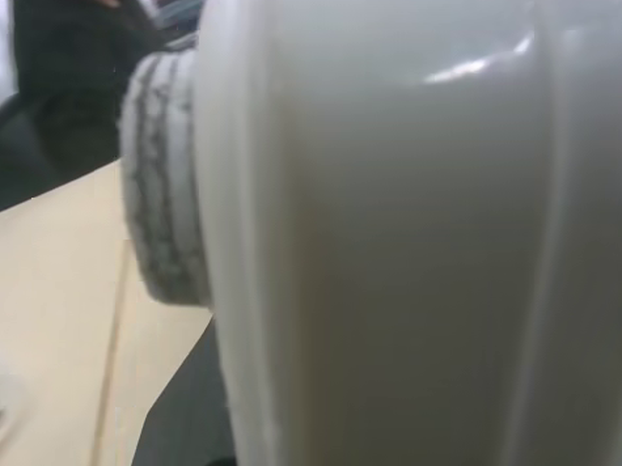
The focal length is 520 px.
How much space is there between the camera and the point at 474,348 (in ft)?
0.19

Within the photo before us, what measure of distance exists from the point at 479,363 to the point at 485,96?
0.03 metres

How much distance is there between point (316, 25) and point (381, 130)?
0.01 m

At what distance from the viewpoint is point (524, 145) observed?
2.03 inches

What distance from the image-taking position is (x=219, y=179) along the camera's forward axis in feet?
0.17

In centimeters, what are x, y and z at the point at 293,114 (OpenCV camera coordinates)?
(-0.2, -1.1, 5.1)

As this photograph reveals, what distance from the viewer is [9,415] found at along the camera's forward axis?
358 mm

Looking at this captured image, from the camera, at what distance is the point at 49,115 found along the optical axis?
2.687ft

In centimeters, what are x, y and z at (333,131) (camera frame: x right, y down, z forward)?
(0.2, -1.0, 5.1)

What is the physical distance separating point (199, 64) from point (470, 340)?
0.135 feet

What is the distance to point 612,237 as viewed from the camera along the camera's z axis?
0.05 m

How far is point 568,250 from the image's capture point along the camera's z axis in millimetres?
54

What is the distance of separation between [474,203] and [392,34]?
0.75 inches

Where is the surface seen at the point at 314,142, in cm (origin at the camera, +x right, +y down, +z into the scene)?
(0.0, -0.9, 5.1)

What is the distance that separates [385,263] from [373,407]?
0.67 inches

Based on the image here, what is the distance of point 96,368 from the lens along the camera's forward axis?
0.37 meters

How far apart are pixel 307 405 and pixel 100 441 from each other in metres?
0.32

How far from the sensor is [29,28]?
78.7 centimetres
